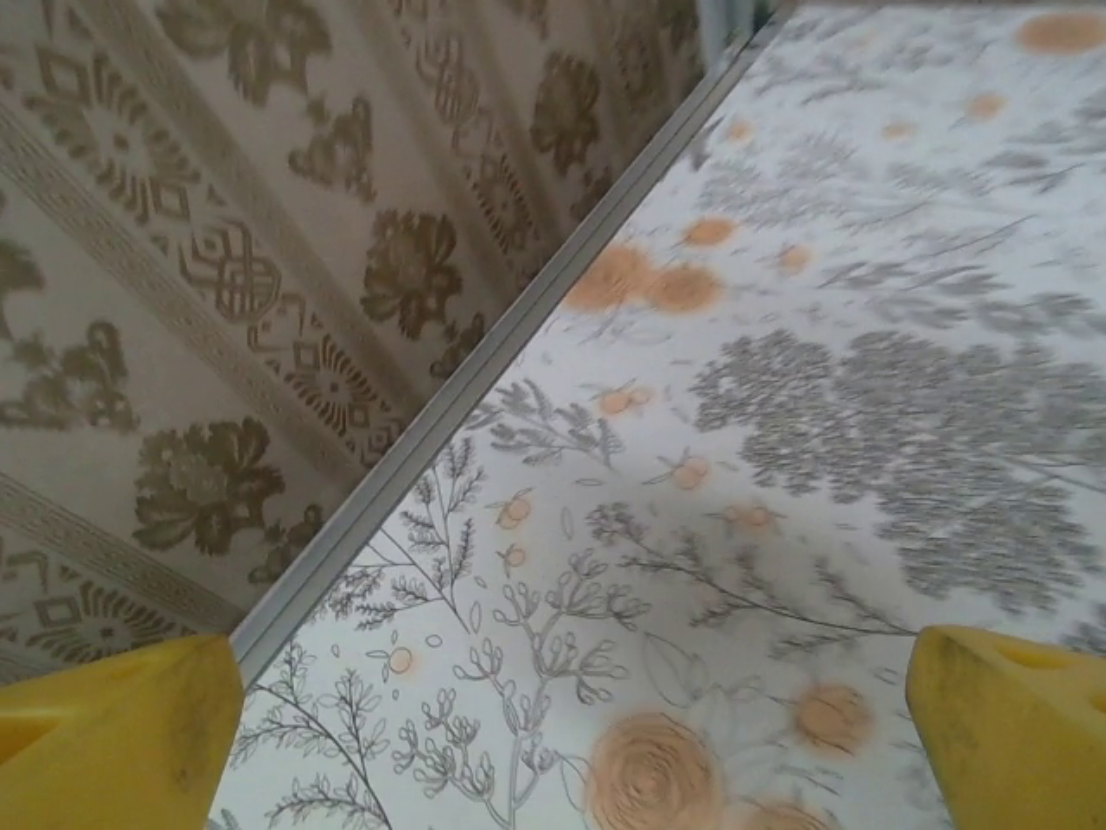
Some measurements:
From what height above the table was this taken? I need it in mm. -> 221 mm
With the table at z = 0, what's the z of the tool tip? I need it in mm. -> 129 mm
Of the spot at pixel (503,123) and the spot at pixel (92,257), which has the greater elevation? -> The spot at pixel (92,257)
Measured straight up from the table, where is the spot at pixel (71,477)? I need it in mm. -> 68 mm
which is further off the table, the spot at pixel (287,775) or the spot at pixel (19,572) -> The spot at pixel (19,572)
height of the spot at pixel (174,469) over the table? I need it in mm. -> 39 mm
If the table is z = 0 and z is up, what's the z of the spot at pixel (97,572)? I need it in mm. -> 31 mm
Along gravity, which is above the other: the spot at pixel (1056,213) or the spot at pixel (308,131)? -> The spot at pixel (308,131)
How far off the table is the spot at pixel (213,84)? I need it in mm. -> 139 mm
